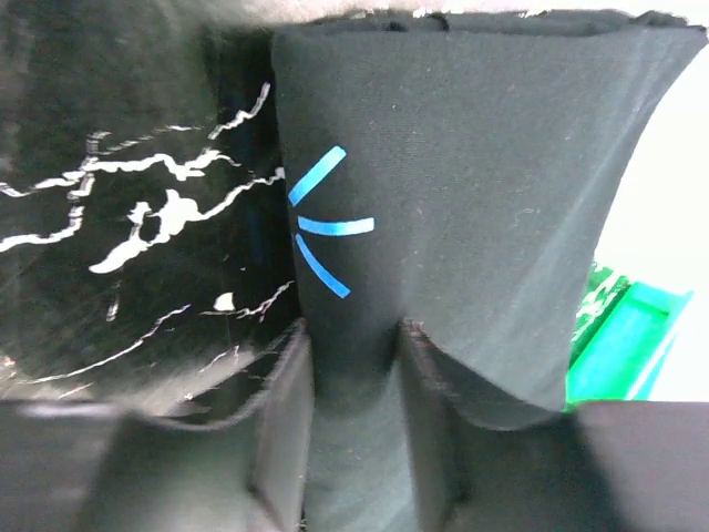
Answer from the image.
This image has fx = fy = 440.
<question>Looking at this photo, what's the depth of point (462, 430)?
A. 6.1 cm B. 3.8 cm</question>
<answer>A</answer>
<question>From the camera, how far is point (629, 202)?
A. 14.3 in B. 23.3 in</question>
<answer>A</answer>
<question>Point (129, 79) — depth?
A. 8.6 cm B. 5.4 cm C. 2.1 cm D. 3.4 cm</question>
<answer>A</answer>
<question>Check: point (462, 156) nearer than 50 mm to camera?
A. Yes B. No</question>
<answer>B</answer>
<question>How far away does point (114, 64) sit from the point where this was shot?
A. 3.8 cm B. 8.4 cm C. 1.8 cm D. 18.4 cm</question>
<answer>B</answer>
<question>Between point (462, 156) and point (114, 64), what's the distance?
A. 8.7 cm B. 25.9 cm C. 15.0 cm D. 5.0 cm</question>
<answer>A</answer>
